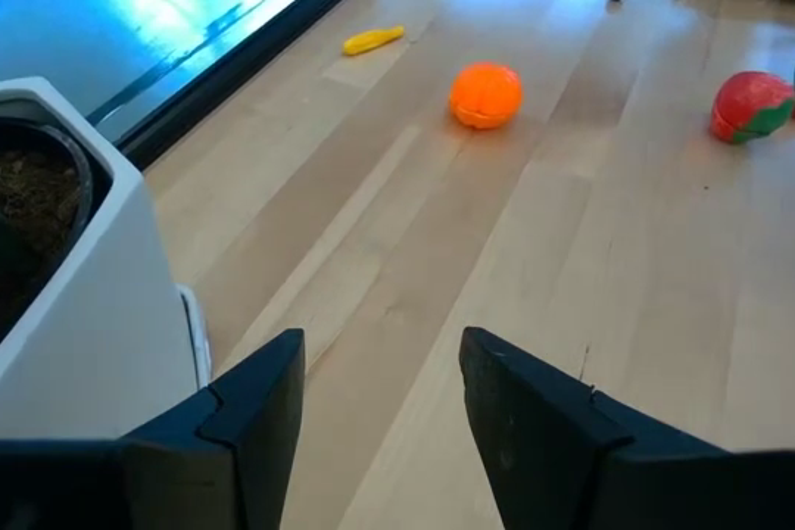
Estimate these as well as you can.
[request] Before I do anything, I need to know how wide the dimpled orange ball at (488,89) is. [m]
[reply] roughly 0.052 m
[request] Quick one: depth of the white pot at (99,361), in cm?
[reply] roughly 14.5 cm
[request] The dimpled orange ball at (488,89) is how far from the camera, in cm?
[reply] roughly 34.7 cm
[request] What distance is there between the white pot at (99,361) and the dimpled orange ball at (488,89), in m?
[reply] roughly 0.316 m
